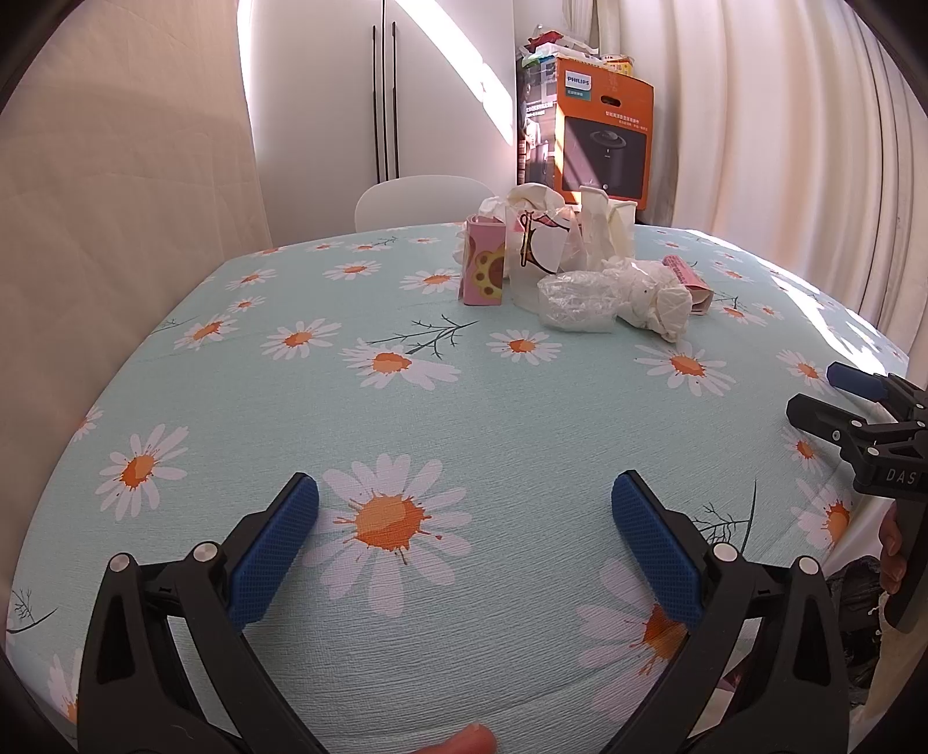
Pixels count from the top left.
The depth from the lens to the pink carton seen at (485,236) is 22.2 cm.
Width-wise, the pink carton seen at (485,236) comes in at 2.7 cm.
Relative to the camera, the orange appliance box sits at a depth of 90.0 cm.
